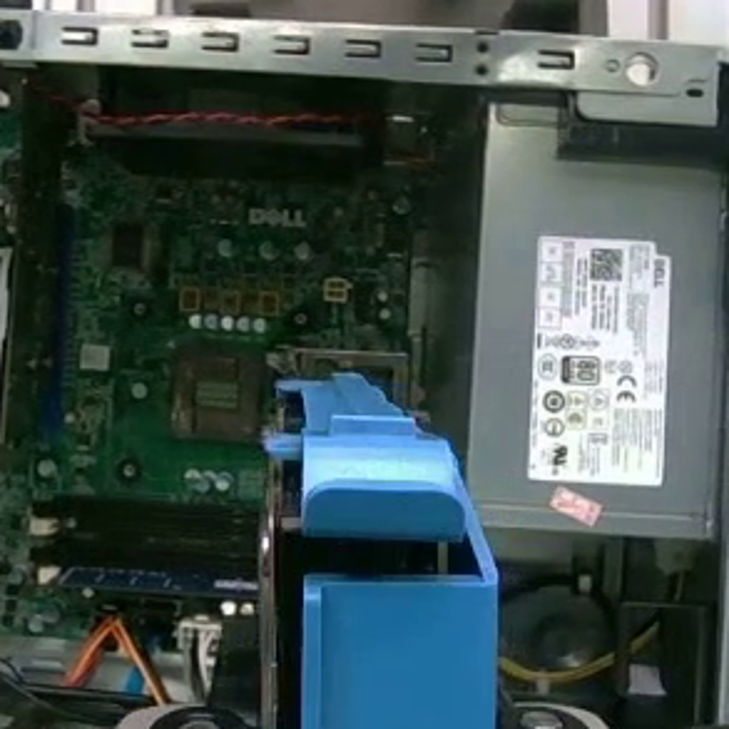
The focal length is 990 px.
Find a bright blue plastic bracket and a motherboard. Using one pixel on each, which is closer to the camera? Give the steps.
Bright blue plastic bracket: at (401, 648), depth ≈ 10.9 cm
Motherboard: at (98, 317), depth ≈ 46.1 cm
Comparison: 10.9 < 46.1
Closer to the camera: bright blue plastic bracket
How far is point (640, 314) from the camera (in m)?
0.314
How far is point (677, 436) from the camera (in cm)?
31.1
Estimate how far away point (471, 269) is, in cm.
33.0
